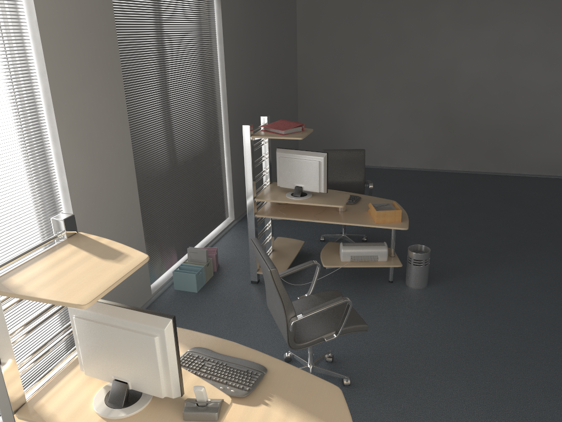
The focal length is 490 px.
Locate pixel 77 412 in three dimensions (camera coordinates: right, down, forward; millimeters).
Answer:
(-835, 823, 1993)

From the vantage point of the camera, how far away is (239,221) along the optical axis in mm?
6416

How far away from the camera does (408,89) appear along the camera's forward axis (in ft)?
26.5

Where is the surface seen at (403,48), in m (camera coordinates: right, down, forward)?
(1.98, -2.63, 7.90)

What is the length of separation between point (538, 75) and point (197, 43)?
5.35 meters

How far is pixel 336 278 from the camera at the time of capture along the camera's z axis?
16.0 feet

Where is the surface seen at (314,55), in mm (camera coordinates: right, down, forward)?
(580, -2664, 8364)

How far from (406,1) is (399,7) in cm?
13

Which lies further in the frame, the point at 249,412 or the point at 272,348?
the point at 272,348

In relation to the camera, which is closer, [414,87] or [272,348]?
[272,348]

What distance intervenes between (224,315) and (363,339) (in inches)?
48.2

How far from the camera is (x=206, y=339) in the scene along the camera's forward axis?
271cm

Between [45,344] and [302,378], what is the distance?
1.20m

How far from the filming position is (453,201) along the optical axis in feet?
22.6

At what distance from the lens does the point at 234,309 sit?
4.37 m

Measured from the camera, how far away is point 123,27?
3.94m

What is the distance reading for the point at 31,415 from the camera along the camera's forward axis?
1.98 m

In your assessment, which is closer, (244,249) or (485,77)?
(244,249)

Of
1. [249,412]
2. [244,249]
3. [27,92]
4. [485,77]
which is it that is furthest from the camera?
[485,77]

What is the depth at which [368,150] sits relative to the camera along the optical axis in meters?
8.64

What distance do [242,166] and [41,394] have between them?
4590 mm

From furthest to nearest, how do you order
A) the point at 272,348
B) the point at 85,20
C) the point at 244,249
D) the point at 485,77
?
the point at 485,77, the point at 244,249, the point at 272,348, the point at 85,20

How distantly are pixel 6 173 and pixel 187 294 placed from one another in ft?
6.93
